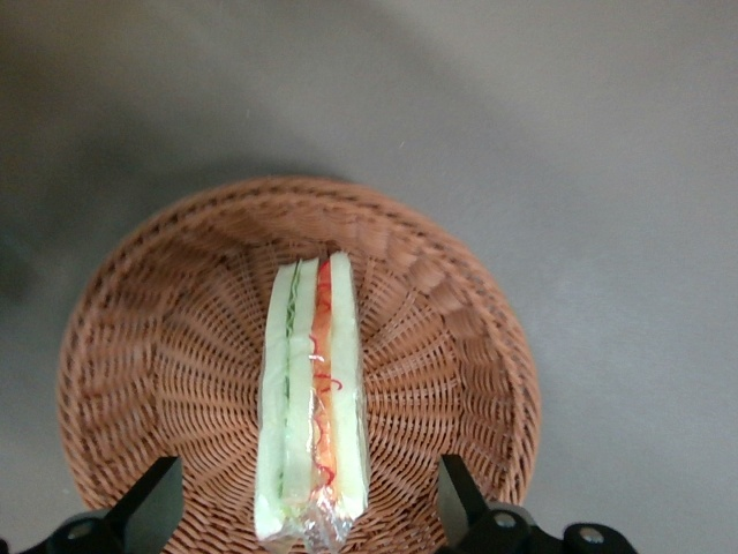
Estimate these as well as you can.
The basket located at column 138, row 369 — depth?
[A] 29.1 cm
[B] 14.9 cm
A
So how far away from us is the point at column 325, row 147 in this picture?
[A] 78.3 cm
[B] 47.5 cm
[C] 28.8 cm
C
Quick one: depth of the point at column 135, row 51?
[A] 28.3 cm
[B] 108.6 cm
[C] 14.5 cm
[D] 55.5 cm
A
